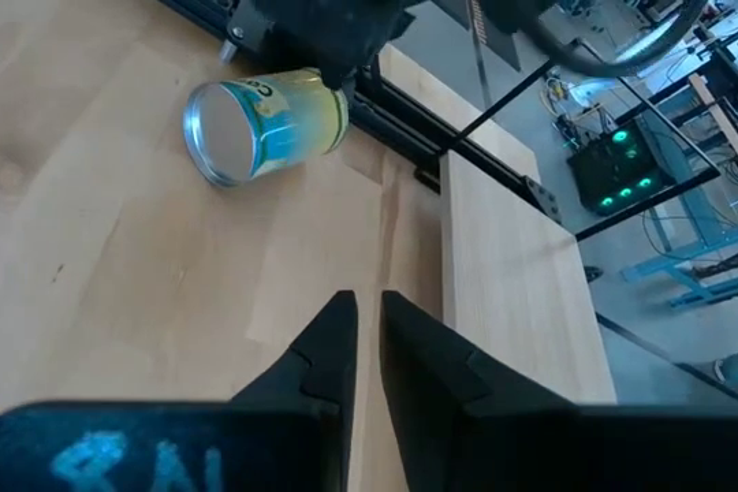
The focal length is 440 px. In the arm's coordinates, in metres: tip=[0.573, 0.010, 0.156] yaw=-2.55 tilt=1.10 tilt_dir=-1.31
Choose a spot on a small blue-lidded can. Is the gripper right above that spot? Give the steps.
Small blue-lidded can: pixel (263, 122)
Spot straight below the gripper: (165, 442)
Error right in the image ≈ 0.001 m
Error up in the image ≈ 0.169 m
Image right, in the arm's axes = (cos(yaw), sin(yaw)) = (cos(-2.55), sin(-2.55)) = (-0.830, -0.558)
Image up, in the arm's axes = (-sin(yaw), cos(yaw)) = (0.558, -0.830)
Move = error right * image right + error up * image up = 0.001 * (-0.830, -0.558) + 0.169 * (0.558, -0.830) = (0.093, -0.141) m
New position = tip + move = (0.573, 0.010) + (0.093, -0.141) = (0.666, -0.131) m
Distance to move = sqrt(0.093^2 + (-0.141)^2) = 0.169 m
Lined up (within 0.02 m)? 0.169 >= 0.02, so no
